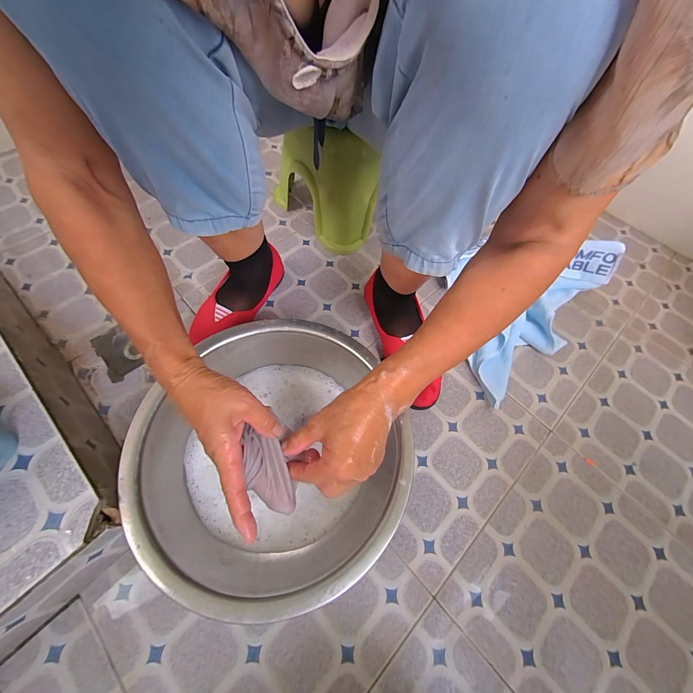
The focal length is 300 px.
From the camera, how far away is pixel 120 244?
0.285 meters

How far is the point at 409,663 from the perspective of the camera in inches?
13.38

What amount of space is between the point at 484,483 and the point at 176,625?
0.421 meters

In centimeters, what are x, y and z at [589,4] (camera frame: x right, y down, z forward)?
(9.4, -13.3, 11.7)

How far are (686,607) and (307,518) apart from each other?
18.93 inches

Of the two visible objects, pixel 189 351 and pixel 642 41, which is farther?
pixel 189 351

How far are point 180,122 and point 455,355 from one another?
280 millimetres

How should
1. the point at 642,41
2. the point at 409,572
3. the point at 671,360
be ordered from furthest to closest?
1. the point at 671,360
2. the point at 409,572
3. the point at 642,41

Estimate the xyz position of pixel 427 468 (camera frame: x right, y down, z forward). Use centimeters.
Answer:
(11.9, 17.9, 44.1)

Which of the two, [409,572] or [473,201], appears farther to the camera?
[409,572]

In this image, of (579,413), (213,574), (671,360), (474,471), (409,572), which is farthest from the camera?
(671,360)

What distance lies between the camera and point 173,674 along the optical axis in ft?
1.055

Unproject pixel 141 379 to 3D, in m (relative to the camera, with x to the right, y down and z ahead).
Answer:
(-0.321, 0.052, 0.472)

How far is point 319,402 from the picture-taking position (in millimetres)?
459

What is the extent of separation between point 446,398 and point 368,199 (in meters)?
0.382

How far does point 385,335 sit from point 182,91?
0.375 m

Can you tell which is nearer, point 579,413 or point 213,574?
point 213,574

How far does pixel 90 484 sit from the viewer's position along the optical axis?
306mm

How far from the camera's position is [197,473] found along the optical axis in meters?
0.399

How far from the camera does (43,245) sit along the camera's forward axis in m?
0.571

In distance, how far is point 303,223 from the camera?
655 millimetres

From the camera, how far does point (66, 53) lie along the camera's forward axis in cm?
15.2

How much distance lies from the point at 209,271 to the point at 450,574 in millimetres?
618
